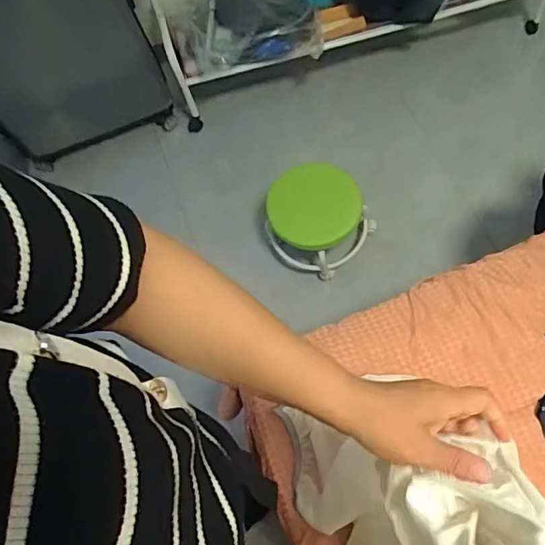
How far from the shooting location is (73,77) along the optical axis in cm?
148.4

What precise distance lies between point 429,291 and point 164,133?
122.3cm

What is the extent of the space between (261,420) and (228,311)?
47.4 cm

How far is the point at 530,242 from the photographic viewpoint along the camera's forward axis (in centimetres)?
86.2

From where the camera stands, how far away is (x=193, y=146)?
70.55 inches

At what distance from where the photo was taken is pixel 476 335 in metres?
0.781

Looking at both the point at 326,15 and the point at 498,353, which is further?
the point at 326,15

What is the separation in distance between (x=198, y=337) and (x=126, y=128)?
147.1 centimetres

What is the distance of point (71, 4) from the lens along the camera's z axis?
52.40 inches

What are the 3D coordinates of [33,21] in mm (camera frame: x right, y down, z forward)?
(-549, -589, 1322)

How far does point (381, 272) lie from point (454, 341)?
630 mm

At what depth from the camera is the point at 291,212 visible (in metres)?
1.382

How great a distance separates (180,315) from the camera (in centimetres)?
38.0

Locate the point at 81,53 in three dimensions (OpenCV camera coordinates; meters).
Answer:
(-0.487, -0.572, 1.450)

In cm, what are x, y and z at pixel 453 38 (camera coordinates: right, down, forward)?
(66.3, -82.8, 174.3)

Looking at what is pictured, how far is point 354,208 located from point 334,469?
812 mm

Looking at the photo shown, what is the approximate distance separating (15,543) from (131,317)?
204 mm

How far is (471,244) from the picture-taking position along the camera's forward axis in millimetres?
1344

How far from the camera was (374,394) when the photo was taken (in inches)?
13.79

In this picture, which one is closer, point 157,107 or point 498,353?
point 498,353

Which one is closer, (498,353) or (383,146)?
(498,353)
